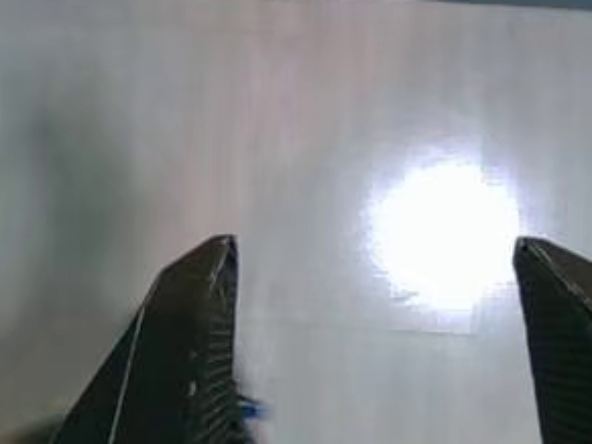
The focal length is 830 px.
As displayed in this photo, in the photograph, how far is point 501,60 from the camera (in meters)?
0.644

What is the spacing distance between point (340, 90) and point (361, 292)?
157 millimetres

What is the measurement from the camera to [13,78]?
0.634 m

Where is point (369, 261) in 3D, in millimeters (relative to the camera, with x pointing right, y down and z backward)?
(57, 29, -638)

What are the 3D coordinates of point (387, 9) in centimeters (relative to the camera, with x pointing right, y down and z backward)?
(7.2, -16.8, -63.8)

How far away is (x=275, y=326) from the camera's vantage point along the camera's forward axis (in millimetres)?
638

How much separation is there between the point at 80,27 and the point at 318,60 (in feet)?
0.614

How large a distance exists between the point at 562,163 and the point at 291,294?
0.776 feet

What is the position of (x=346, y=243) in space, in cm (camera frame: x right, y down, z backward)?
(4.0, 1.5, -64.1)

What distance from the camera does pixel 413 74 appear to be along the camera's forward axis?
64.2cm

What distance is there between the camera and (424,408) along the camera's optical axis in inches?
25.41

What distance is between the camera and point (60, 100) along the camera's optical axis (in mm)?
635

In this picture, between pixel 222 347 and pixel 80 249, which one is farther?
pixel 80 249

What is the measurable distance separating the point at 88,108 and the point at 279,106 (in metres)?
0.148

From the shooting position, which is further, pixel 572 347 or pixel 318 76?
pixel 318 76

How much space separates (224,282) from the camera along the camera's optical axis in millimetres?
106

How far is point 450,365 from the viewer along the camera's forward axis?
0.645 m

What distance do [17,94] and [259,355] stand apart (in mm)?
273

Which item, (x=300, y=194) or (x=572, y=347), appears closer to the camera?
(x=572, y=347)

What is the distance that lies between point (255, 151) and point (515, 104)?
20.8 cm

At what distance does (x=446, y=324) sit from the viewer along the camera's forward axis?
640 millimetres
